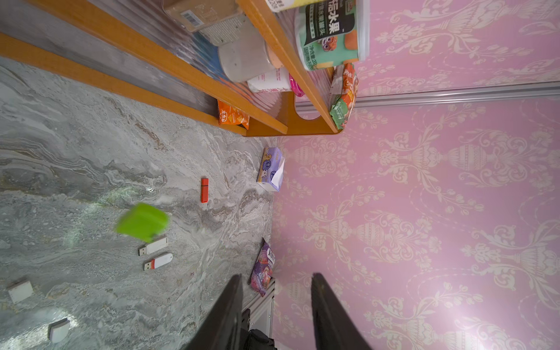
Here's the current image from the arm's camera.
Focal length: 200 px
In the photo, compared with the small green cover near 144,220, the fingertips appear lower.
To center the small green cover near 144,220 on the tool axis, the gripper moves 24.0 cm left and 14.5 cm down.
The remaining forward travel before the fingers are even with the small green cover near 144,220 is 21.7 cm.
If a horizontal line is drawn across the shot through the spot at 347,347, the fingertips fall above it.
